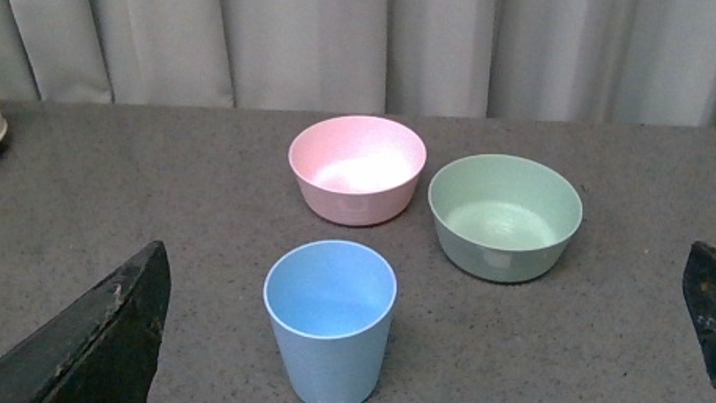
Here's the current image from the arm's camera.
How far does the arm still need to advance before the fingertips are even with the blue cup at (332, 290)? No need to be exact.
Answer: 0.22 m
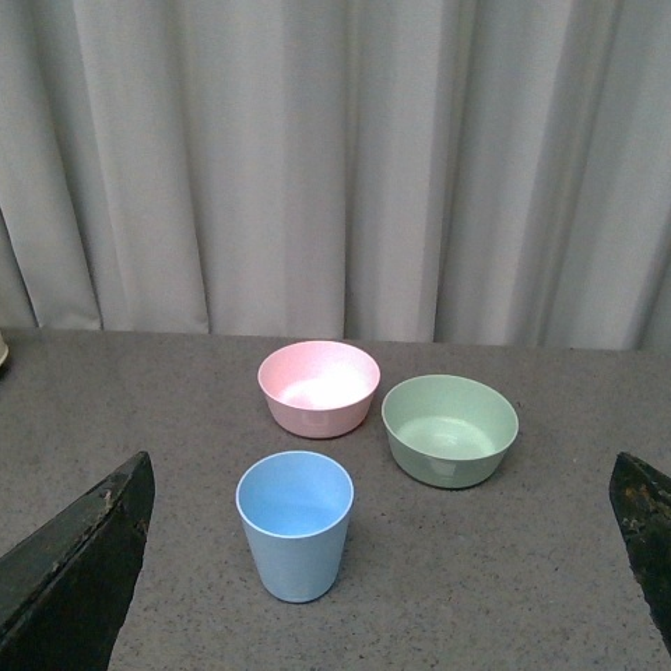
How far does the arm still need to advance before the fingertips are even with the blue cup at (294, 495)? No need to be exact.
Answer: 0.23 m
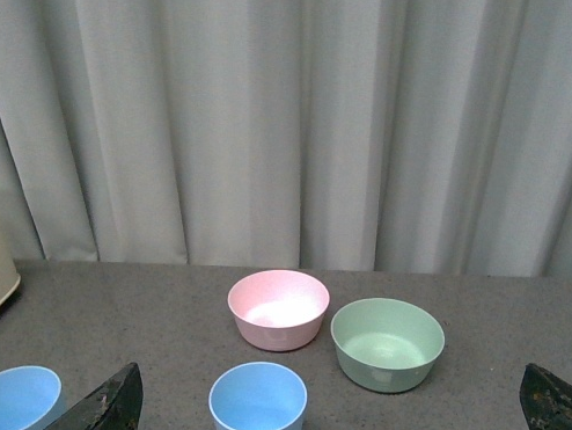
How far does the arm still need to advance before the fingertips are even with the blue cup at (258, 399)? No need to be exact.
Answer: 0.22 m
